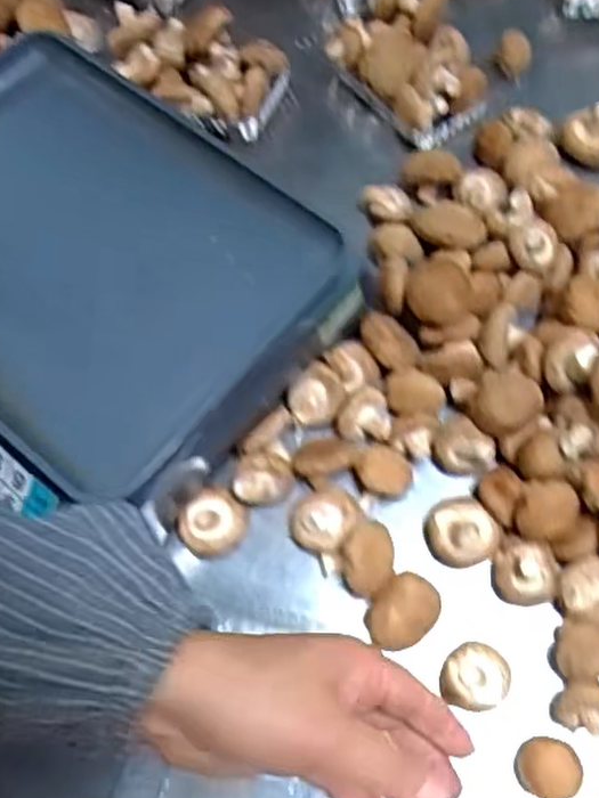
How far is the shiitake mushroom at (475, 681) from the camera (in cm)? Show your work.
Opposite edges: (439, 676), (511, 676)
Physical size ≈ 4.8 cm
Apparent size = 511 - 439 = 72 px
Focal length ≈ 760 px
Distance from the camera = focal length * physical size / apparent size = 760 * 4.8 / 72 = 50.7 cm
